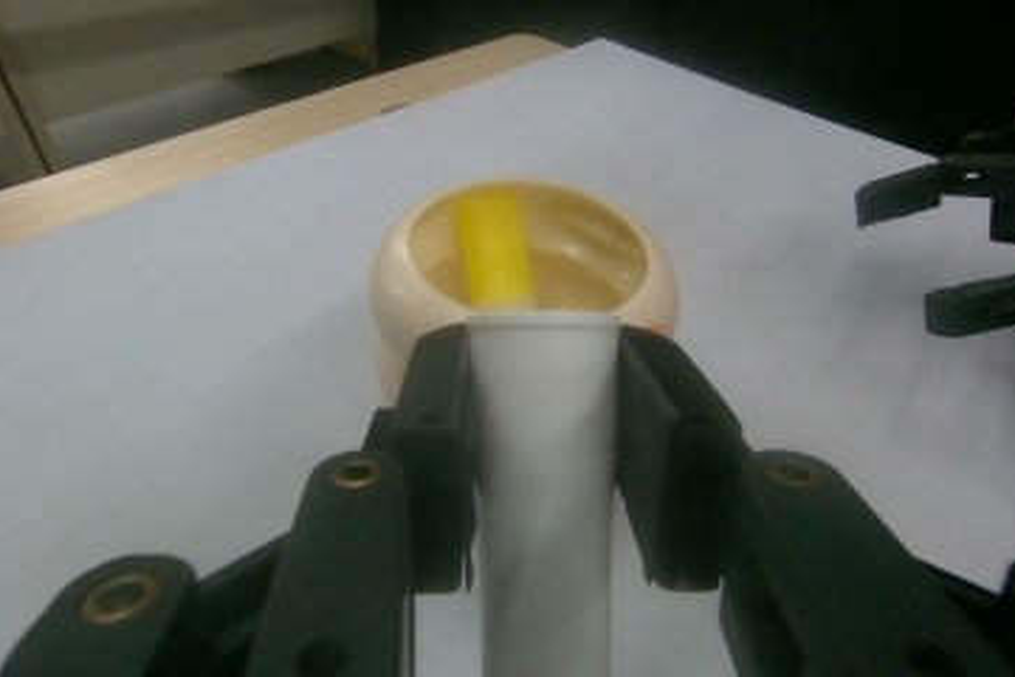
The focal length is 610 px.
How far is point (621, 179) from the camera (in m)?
0.430
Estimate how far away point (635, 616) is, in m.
0.214
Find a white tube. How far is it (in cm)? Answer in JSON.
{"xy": [542, 354], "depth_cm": 9.0}
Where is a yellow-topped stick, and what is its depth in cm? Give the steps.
Position in the image: (491, 238)
Endpoints: (462, 259), (526, 248)
Size in the image = sqrt((526 - 462)^2 + (259 - 248)^2) = 65 px
Real size: about 2.4 cm
Distance from the camera = focal length * real size / size in the image = 610 * 2.4 / 65 = 22.5 cm
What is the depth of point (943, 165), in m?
0.310
